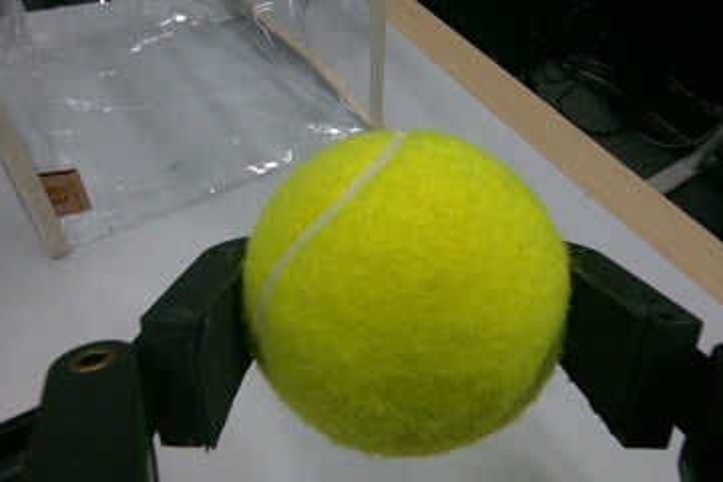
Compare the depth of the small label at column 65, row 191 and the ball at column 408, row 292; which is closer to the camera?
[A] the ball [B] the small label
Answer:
A
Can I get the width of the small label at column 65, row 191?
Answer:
0.018 metres
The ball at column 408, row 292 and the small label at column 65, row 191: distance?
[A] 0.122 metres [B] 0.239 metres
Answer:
B
